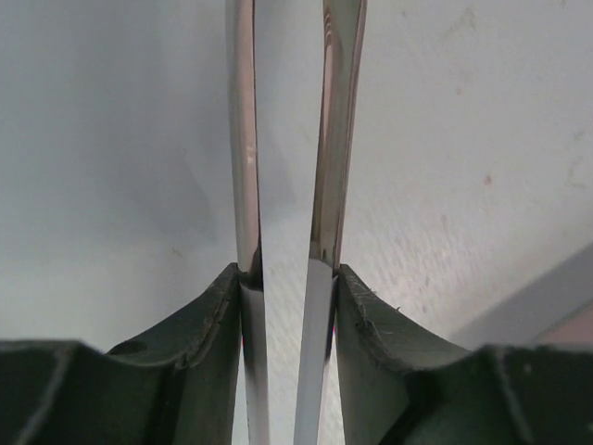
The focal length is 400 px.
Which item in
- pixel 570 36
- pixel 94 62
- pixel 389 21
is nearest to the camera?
pixel 94 62

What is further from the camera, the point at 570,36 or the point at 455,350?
the point at 570,36

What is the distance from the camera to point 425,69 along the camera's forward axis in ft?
0.526

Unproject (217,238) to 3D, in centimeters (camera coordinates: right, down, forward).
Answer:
(-3.1, 0.6, 15.8)

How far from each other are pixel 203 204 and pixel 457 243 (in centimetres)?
12.4

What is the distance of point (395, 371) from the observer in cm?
5.8

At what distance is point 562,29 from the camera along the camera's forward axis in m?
0.173

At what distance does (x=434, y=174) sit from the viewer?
178 mm

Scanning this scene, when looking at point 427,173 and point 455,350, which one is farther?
point 427,173

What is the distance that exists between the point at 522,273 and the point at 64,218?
8.72 inches

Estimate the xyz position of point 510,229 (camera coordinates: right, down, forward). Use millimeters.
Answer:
(110, 4, 203)

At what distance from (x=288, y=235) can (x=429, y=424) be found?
0.118 meters

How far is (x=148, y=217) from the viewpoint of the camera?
0.147m

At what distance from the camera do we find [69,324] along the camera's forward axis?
0.152m

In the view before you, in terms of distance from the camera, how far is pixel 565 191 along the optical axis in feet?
0.675

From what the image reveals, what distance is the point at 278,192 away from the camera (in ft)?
0.523

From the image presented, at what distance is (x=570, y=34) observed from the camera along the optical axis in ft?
0.573

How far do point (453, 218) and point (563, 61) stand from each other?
0.279 ft

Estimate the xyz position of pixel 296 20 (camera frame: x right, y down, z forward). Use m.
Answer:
(0.000, -0.071, 0.140)

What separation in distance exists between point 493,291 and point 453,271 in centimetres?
3.3

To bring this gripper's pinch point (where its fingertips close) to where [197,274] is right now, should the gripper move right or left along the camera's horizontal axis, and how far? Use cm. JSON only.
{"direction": "left", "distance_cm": 3.7}

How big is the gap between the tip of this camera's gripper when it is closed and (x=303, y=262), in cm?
2.4

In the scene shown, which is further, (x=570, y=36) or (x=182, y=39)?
(x=570, y=36)

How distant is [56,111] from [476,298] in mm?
209

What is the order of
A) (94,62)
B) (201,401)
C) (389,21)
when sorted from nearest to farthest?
1. (201,401)
2. (94,62)
3. (389,21)

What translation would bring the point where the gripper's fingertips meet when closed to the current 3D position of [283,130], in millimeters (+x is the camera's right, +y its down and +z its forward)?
(-3, -53, 2)

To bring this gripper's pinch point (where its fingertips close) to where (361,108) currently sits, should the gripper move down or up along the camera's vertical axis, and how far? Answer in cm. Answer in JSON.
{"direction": "up", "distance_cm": 6.3}
